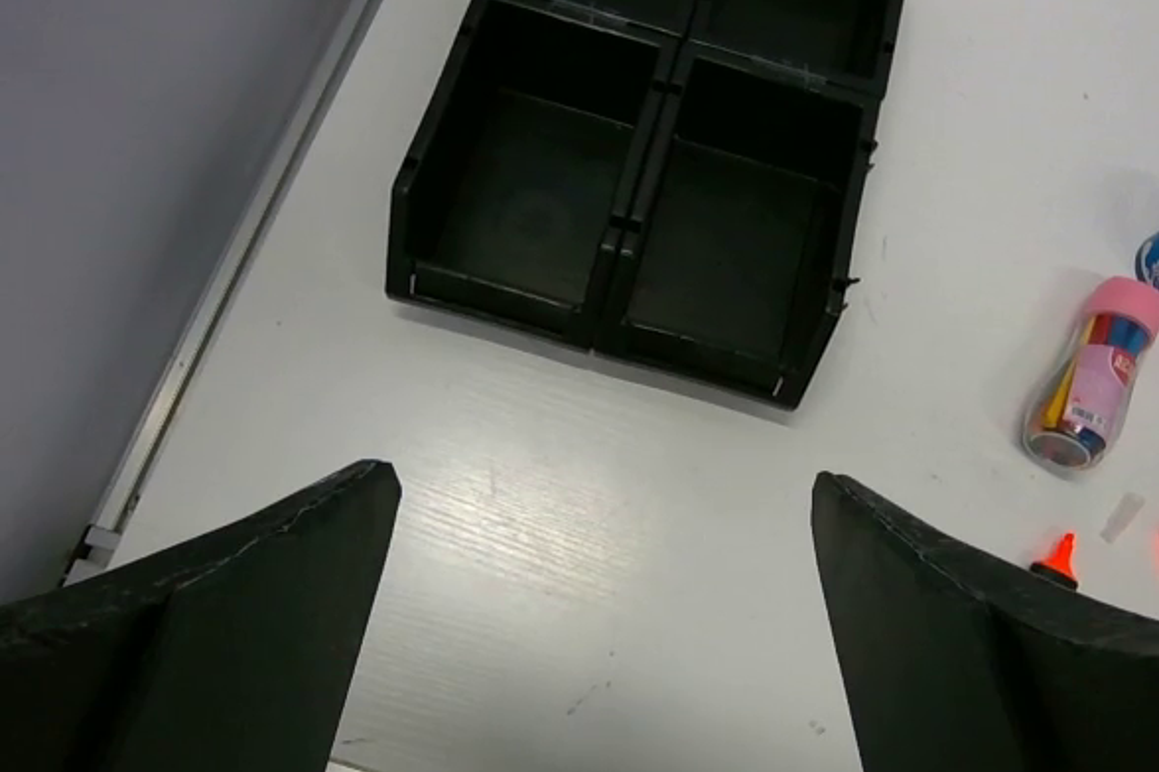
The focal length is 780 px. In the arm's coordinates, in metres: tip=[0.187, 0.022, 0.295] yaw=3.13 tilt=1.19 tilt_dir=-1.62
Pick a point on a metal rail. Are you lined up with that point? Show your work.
Metal rail: pixel (158, 432)
Going straight down, the gripper lands at: (563, 586)
Offset right in the image ≈ -0.233 m
Offset up in the image ≈ 0.080 m
Image right, in the arm's axes = (cos(yaw), sin(yaw)) = (cos(3.13), sin(3.13)) = (-1.000, 0.012)
Image up, in the arm's axes = (-sin(yaw), cos(yaw)) = (-0.012, -1.000)
Move = offset right · image right + offset up · image up = -0.233 · (-1.000, 0.012) + 0.080 · (-0.012, -1.000) = (0.232, -0.083) m
Target = tip + move = (0.187, 0.022) + (0.232, -0.083) = (0.419, -0.061) m
Distance to move = √(0.232² + (-0.083)²) = 0.246 m
Lined up (within 0.02 m)? 0.246 ≥ 0.02, so no
